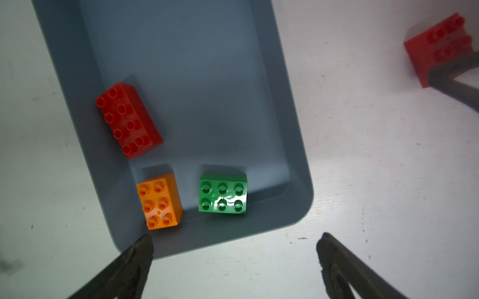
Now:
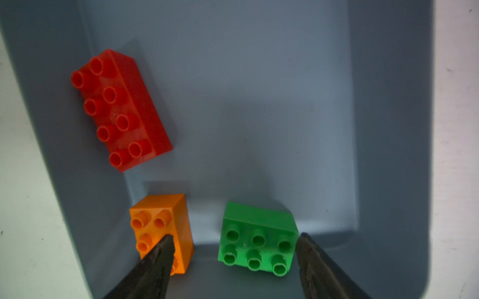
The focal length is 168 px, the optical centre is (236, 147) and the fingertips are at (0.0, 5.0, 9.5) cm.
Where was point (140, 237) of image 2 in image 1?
[144, 202]
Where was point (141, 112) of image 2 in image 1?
[141, 118]
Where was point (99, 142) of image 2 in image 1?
[115, 140]
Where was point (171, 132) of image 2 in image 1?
[162, 131]
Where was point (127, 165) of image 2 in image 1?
[134, 153]
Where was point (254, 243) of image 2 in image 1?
[219, 193]
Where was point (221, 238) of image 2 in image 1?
[199, 195]
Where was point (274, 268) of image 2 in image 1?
[234, 208]
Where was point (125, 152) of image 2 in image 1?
[132, 144]
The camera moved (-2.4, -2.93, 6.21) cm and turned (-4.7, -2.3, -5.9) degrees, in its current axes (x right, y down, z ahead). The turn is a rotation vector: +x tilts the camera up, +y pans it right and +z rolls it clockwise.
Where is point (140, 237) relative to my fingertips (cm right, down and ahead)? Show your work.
Same point in image 1: (144, 202)
Lens distortion: small
With the camera's turn undone = (144, 202) rotated by (4.7, 2.3, 5.9) degrees = (150, 177)
Disparity in y = 177 − 237 = -60 px
Pixels from centre = 177 − 147 = 30 px
Depth = (focal length × move down − pixels from centre × move ahead) / disparity = (168 × (-2.93) − 30 × 6.21) / (-60) = (-492.24 − 186.3) / (-60) = -678.54 / (-60) = 11.3 cm
Right of the camera ≈ -6.5 cm
Down from the camera ≈ 5.7 cm
From the fingertips = (right, down, depth) − fingertips = (-6.5, 5.7, 11.3) − (0.0, 5.0, 9.5) = (-6.5, 0.7, 1.8) cm
Between the fingers? no
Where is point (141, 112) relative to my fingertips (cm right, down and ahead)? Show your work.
Same point in image 1: (141, 118)
Lens distortion: small
With the camera's turn undone = (141, 118) rotated by (4.7, 2.3, 5.9) degrees = (152, 95)
Disparity in y = 95 − 112 = -17 px
Pixels from centre = 95 − 147 = -52 px
Depth = (focal length × move down − pixels from centre × move ahead) / disparity = (168 × (-2.93) − (-52) × 6.21) / (-17) = (-492.24 − (-322.92)) / (-17) = -169.32 / (-17) = 10.0 cm
Right of the camera ≈ -5.6 cm
Down from the camera ≈ -1.9 cm
From the fingertips = (right, down, depth) − fingertips = (-5.6, -1.9, 10.0) − (0.0, 5.0, 9.5) = (-5.6, -6.9, 0.5) cm
Between the fingers? no
